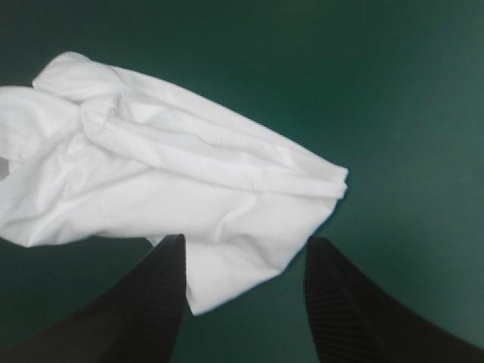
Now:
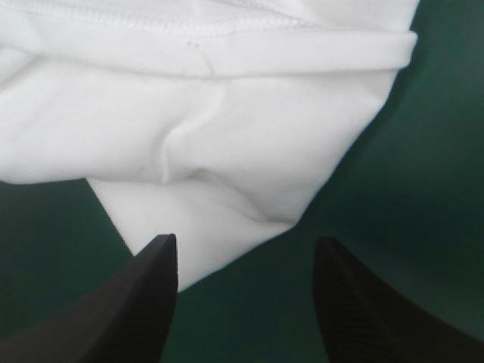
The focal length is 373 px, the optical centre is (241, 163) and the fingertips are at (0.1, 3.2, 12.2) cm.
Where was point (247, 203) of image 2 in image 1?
[258, 257]
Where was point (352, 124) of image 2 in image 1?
[316, 220]
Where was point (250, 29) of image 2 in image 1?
[273, 171]
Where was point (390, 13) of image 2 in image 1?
[334, 175]
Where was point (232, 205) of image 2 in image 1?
[249, 258]
